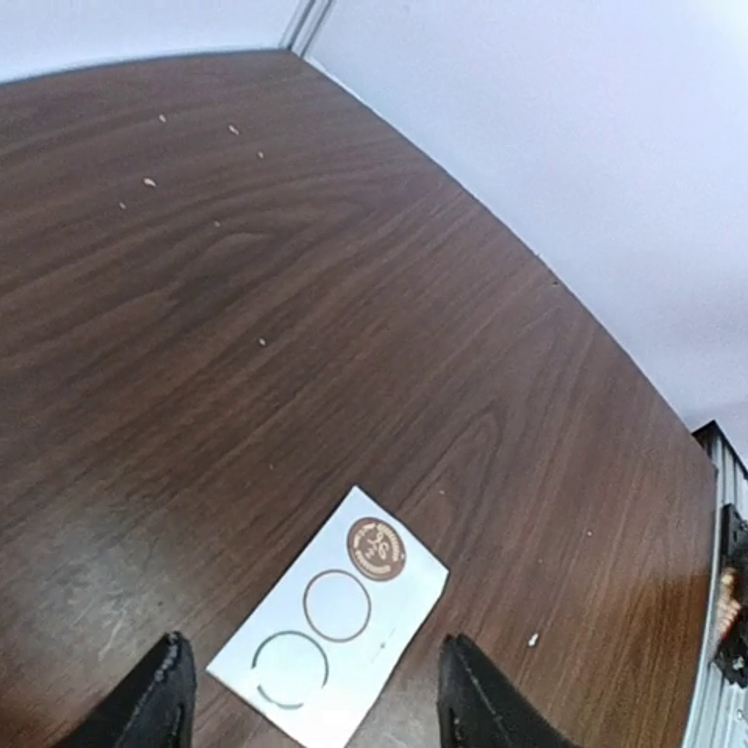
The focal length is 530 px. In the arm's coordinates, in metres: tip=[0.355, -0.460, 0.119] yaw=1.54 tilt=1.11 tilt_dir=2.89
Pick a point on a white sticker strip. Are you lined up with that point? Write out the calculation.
White sticker strip: pixel (314, 658)
Where the gripper would land if it went straight down: (195, 688)
Offset right in the picture ≈ 0.050 m
Offset up in the picture ≈ 0.017 m
Picture right, in the arm's axes = (cos(yaw), sin(yaw)) = (cos(1.54), sin(1.54)) = (0.031, 1.000)
Picture up, in the arm's axes = (-sin(yaw), cos(yaw)) = (-1.000, 0.031)
Move = offset right × picture right + offset up × picture up = 0.050 × (0.031, 1.000) + 0.017 × (-1.000, 0.031) = (-0.015, 0.051) m
New position = tip + move = (0.355, -0.460) + (-0.015, 0.051) = (0.340, -0.409) m
Distance to move = √((-0.015)² + 0.051²) = 0.053 m
Lined up (within 0.02 m)? 0.053 ≥ 0.02, so no
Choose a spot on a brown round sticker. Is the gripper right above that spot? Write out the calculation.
Brown round sticker: pixel (376, 546)
Where the gripper would land if it went straight down: (195, 688)
Offset right in the picture ≈ 0.079 m
Offset up in the picture ≈ 0.071 m
Picture right, in the arm's axes = (cos(yaw), sin(yaw)) = (cos(1.54), sin(1.54)) = (0.031, 1.000)
Picture up, in the arm's axes = (-sin(yaw), cos(yaw)) = (-1.000, 0.031)
Move = offset right × picture right + offset up × picture up = 0.079 × (0.031, 1.000) + 0.071 × (-1.000, 0.031) = (-0.069, 0.081) m
New position = tip + move = (0.355, -0.460) + (-0.069, 0.081) = (0.286, -0.379) m
Distance to move = √((-0.069)² + 0.081²) = 0.106 m
Lined up (within 0.02 m)? 0.106 ≥ 0.02, so no
